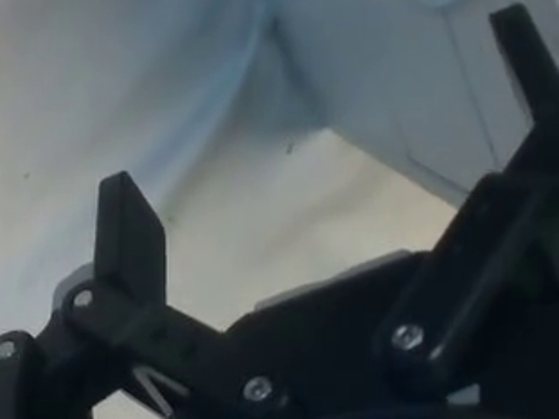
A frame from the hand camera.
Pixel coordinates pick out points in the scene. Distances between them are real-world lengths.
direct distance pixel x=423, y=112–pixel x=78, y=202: 7.2 in
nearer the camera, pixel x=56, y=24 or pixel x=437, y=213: pixel x=56, y=24
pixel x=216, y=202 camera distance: 23.2 in
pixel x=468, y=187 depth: 19.0 in
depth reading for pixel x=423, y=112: 18.6 in
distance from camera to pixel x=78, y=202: 21.7 in
